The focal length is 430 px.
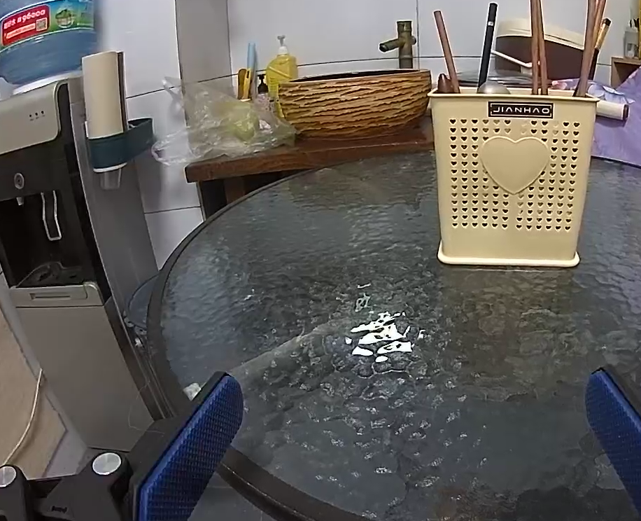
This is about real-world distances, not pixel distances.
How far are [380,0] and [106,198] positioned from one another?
3.107 feet

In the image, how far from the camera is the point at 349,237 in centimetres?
47.3

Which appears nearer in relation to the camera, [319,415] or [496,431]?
[496,431]

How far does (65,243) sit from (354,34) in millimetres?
987

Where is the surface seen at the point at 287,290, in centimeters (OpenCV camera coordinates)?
(-3.0, 2.7, 38.9)

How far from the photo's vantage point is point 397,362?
280 millimetres

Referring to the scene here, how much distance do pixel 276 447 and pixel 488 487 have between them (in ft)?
0.38

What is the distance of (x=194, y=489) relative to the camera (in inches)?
3.47

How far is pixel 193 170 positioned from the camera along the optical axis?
93.7cm

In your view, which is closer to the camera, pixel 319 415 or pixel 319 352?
pixel 319 415

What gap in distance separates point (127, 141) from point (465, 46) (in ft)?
3.31

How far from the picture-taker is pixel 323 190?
646 millimetres

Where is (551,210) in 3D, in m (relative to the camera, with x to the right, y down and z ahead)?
(0.195, -0.043, 0.327)

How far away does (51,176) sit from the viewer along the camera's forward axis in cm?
73.7

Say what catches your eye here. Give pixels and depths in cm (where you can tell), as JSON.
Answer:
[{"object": "dark-handled metal spoon", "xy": [489, 40], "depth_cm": 33.5}, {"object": "water dispenser", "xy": [45, 170]}]

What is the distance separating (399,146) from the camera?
0.86 metres

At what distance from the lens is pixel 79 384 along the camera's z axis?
3.173 feet

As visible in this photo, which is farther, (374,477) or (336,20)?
(336,20)
